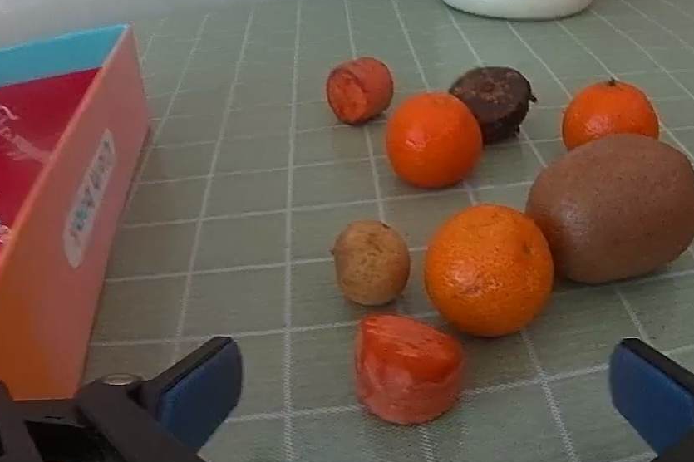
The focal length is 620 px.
Turning the picture a quarter turn counterclockwise, is the dark fruit @ (494,105) then above or below the kiwi?
=> Below
To push the dark fruit @ (494,105) away from the red stub, which side of the dark fruit @ (494,105) does my hand go on, left or right, from the camera's view?
=> Left
Calling sorted(objects, key=lambda o: o.y) on pixel coordinates with y pointing down, which is first, the dark fruit @ (494,105) or the small tan fruit @ (371,262)?
=> The dark fruit
If every pixel's x is replaced by the image width minus x, which side of the kiwi does the small tan fruit @ (371,262) land on, right or left?
=> Right
If a radar at the camera scanned the scene, which of the kiwi or the red stub would give the longer echo delay?
=> The red stub
Suppose a depth-based mist overlay is applied to the picture. Which of the kiwi or the red stub would be hidden less by the mist?
=> The kiwi
